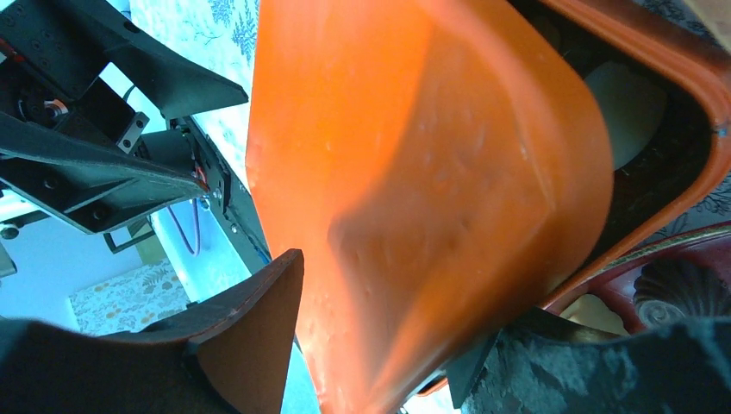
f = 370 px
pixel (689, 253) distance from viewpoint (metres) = 0.130
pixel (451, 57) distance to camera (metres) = 0.084
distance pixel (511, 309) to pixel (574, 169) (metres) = 0.033
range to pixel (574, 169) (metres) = 0.069
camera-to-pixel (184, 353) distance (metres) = 0.056
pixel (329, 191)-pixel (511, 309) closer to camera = pixel (511, 309)
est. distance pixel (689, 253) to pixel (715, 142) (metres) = 0.073
